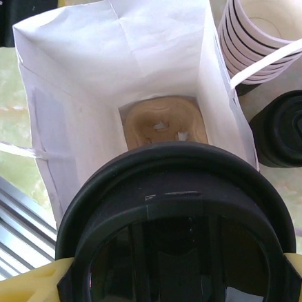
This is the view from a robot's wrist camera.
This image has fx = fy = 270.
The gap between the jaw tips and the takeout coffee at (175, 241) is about 1.8 centimeters.
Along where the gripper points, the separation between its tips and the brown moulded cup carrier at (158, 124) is 31.2 centimeters.
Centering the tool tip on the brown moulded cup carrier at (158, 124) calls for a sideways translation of 2.4 centimeters left.
